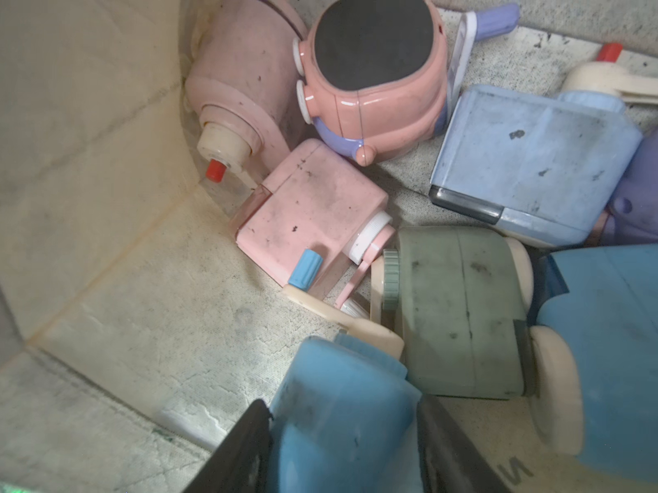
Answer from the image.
[request] Say whether the point at column 523, row 86 is located less than 0.3m from the camera that shot this. True or false?
[reply] true
[request] Is the point at column 237, row 155 out past 0.07m from the camera? True or false?
[reply] true
[request] How far back from the lens is the point at column 328, row 431?
[reply] about 0.082m
[request] How much distance separates the camera from the point at column 531, row 99?
[reply] about 0.134m
[request] The point at column 582, row 215 — depth?
[reply] about 0.133m
[request] Work out how far the point at column 523, row 86 is from the point at column 237, row 155.
[reply] about 0.167m
[request] How far away does the point at column 282, row 190 sit from the point where this was shot?
[reply] about 0.151m
